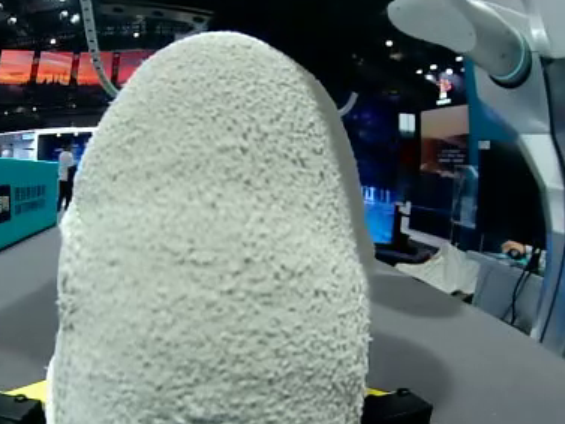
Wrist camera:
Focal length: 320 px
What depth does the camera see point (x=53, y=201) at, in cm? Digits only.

54.2

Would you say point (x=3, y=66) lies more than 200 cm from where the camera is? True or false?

true

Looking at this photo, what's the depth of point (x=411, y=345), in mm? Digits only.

220

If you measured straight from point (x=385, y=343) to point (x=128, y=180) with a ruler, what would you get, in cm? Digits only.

22.7

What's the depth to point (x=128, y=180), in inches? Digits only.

2.0

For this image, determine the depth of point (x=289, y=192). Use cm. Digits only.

5.7

